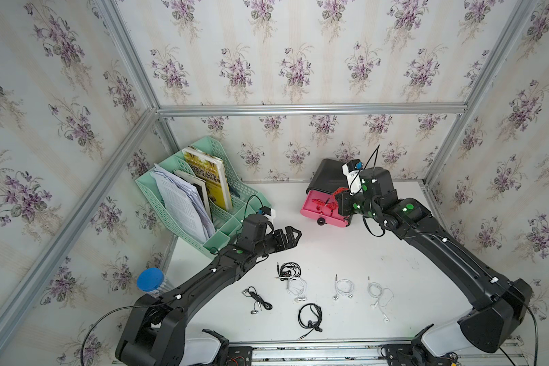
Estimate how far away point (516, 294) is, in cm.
41.1
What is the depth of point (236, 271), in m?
0.580
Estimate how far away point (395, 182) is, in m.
1.269
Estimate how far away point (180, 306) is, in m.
0.440
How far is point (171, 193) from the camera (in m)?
0.864
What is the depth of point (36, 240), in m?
0.548
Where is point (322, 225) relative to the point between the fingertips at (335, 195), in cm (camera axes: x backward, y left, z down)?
-15.1, 2.9, 10.4
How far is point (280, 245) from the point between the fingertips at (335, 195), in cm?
22.6
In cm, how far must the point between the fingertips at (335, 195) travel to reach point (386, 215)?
24.7
